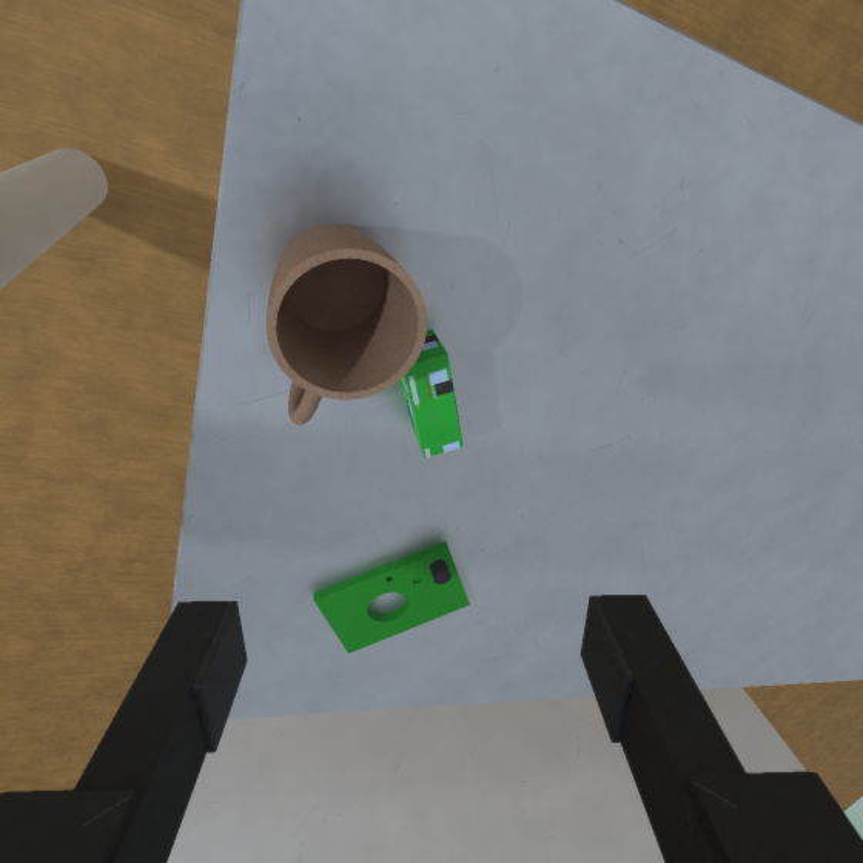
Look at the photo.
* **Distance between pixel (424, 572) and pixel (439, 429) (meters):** 0.17
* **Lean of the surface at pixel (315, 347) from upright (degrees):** 5
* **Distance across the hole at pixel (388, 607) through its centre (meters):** 0.04
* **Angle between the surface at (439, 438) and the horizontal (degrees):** 0
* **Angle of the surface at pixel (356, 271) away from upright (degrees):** 90
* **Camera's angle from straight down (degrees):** 36
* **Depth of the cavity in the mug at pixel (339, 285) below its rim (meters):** 0.07
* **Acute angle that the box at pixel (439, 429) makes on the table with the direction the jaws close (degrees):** 79
